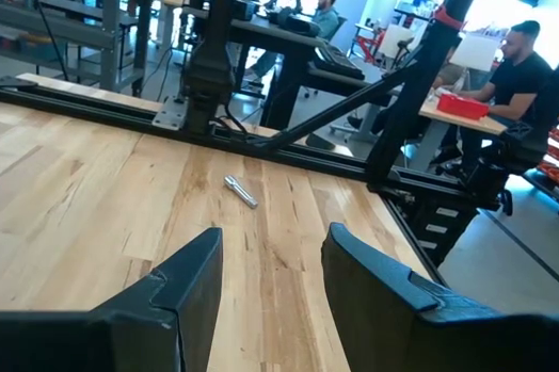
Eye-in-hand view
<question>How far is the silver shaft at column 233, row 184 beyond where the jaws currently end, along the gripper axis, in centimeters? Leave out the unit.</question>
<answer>40.8</answer>
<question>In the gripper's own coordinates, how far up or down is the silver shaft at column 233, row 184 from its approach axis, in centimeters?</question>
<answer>down 12.8</answer>
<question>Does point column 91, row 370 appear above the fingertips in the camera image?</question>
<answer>no</answer>
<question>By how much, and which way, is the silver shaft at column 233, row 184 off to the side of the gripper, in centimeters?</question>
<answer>left 2.8</answer>
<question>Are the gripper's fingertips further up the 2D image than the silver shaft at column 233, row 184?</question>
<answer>no</answer>
